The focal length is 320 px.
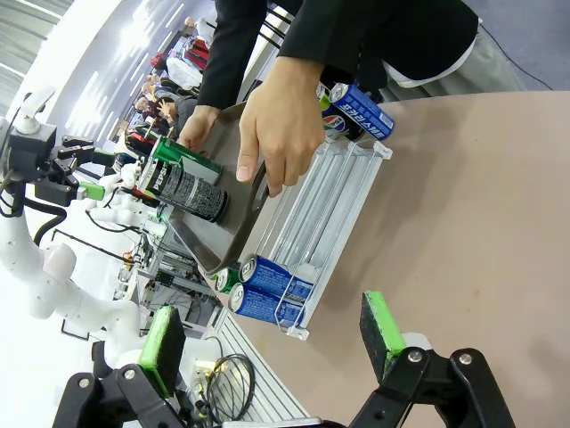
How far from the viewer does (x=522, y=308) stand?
0.934ft

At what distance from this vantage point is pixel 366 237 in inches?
21.14

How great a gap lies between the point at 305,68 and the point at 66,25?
13.785ft

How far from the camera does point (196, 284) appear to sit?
2.70 metres

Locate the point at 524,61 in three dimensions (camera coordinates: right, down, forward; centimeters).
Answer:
(127.5, -85.0, 122.7)

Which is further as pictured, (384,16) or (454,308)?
(384,16)

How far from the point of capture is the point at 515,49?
129.2cm

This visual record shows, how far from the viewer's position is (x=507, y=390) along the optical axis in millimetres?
258

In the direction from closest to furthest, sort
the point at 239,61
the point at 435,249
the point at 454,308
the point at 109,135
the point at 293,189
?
the point at 454,308, the point at 435,249, the point at 239,61, the point at 293,189, the point at 109,135

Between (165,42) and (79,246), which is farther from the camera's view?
(165,42)

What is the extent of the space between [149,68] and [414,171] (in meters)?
4.49

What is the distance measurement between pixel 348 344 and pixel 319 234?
0.770 ft

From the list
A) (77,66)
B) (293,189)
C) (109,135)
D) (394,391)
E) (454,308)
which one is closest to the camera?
(394,391)

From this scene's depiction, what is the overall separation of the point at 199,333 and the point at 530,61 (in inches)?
129.38

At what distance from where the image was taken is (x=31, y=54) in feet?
8.71

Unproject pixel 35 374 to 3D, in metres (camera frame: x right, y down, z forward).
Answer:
(-2.040, 1.258, 1.829)

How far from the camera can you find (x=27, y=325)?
6.411 ft

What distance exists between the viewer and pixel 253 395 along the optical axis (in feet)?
2.71

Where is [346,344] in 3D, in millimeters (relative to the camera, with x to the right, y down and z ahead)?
(95, 195, 476)

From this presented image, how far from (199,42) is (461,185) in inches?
171.59

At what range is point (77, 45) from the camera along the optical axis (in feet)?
9.35

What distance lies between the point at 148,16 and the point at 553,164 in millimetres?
4709

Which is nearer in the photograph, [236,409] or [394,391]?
[394,391]
